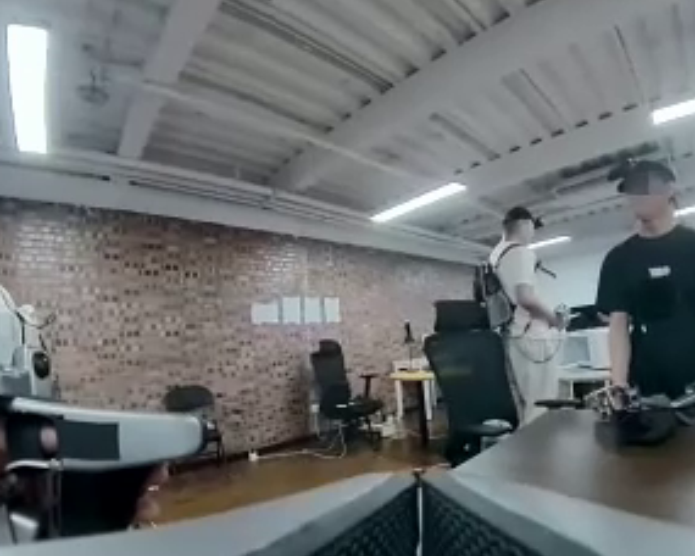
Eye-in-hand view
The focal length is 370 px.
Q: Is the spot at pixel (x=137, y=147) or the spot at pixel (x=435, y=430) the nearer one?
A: The spot at pixel (x=137, y=147).
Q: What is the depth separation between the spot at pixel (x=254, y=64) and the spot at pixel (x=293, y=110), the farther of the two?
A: Approximately 1.8 feet.
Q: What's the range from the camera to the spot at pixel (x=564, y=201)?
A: Approximately 13.3 feet.
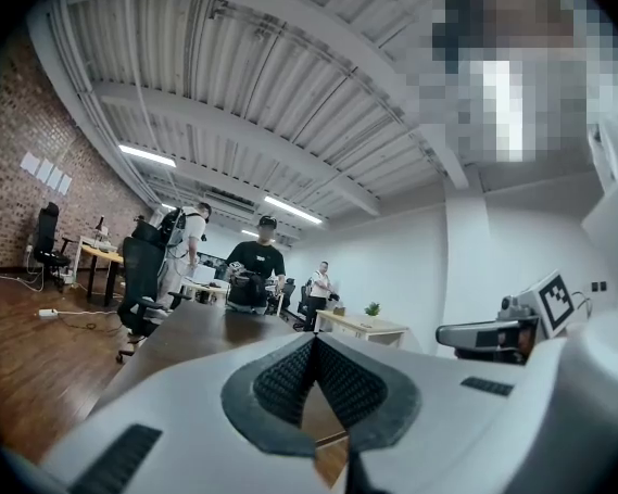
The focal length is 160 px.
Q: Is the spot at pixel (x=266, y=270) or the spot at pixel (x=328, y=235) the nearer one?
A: The spot at pixel (x=266, y=270).
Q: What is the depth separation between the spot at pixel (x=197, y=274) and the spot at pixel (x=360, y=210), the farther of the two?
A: Approximately 4.9 feet.
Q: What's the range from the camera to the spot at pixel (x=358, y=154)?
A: Approximately 7.0 feet.
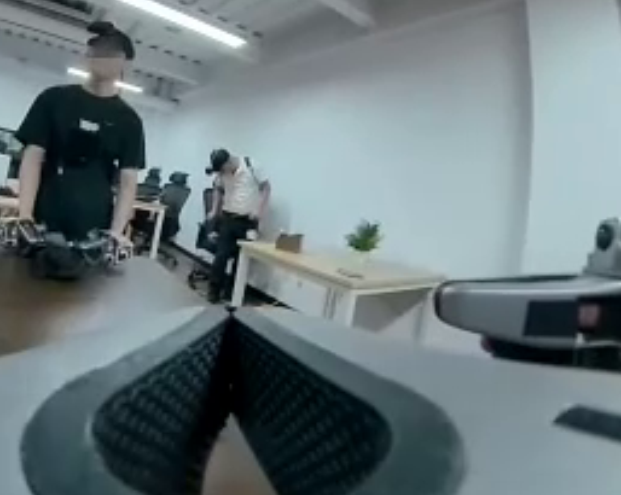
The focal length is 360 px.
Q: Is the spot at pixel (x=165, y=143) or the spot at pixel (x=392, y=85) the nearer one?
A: The spot at pixel (x=392, y=85).
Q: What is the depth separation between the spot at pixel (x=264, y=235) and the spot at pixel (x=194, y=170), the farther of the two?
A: Approximately 3.2 feet.
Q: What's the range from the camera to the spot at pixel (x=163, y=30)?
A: Approximately 11.7 feet.
